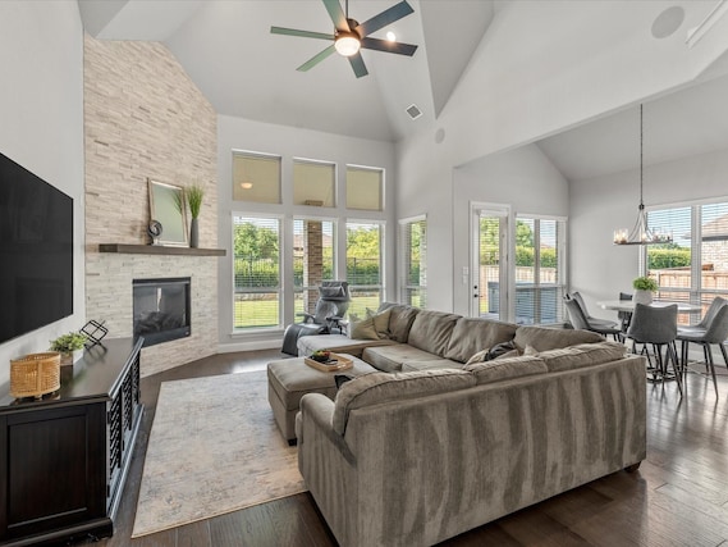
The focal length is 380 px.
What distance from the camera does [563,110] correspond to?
4281 millimetres

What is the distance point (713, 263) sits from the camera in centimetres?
557

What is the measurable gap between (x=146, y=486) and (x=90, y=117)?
3.82 meters

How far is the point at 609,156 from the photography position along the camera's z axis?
6.44 metres

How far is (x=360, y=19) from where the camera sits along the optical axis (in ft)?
18.3

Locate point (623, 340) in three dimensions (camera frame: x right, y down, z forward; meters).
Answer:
(3.51, 0.90, 5.25)

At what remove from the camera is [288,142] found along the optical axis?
21.5 feet

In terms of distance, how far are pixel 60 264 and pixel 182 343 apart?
269cm

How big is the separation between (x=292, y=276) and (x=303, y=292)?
393 millimetres

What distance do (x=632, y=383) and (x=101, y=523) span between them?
314 cm

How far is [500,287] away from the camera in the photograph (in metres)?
6.57

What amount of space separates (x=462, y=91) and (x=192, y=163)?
4.09 m

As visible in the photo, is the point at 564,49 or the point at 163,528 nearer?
the point at 163,528

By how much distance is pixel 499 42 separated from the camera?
506 centimetres

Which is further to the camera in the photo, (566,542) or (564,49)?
(564,49)

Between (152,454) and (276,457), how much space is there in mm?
926

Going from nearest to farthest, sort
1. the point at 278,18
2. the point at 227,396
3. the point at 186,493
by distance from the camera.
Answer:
the point at 186,493, the point at 227,396, the point at 278,18

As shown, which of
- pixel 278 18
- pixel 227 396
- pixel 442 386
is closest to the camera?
pixel 442 386

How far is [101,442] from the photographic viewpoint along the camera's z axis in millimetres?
1983

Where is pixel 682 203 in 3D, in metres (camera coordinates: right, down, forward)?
(4.75, -1.05, 5.81)

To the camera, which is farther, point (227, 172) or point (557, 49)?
point (227, 172)

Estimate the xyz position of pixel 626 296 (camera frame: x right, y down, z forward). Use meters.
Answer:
(3.95, 0.35, 5.85)

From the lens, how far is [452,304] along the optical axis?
5.97m
